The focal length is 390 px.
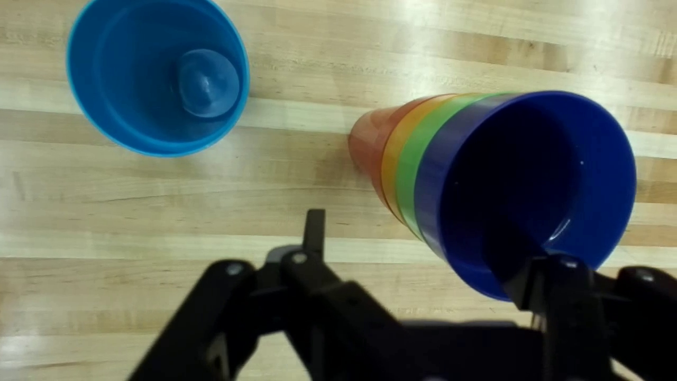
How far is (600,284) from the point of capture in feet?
0.39

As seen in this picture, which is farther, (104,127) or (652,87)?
(652,87)

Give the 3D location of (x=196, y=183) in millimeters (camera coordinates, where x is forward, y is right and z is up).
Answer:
(361, -132, 7)

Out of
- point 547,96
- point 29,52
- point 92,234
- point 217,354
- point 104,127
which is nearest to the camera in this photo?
point 217,354

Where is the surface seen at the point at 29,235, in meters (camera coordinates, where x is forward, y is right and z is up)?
(0.346, -0.276, -0.040)

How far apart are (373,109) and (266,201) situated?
13.5 centimetres

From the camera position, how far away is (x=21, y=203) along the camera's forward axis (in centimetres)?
34.0

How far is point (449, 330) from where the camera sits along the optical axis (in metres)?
0.09

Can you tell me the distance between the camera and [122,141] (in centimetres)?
20.4

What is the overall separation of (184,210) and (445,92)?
27.5 cm

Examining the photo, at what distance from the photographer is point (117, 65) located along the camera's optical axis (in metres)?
0.23

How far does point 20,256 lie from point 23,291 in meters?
0.03

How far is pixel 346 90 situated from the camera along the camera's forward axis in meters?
0.36

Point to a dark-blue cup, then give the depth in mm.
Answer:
(534, 180), 212 mm

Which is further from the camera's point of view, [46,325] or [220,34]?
[46,325]

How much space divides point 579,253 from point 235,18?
1.019ft

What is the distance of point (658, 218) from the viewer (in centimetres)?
46.0

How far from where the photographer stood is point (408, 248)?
41.1 cm
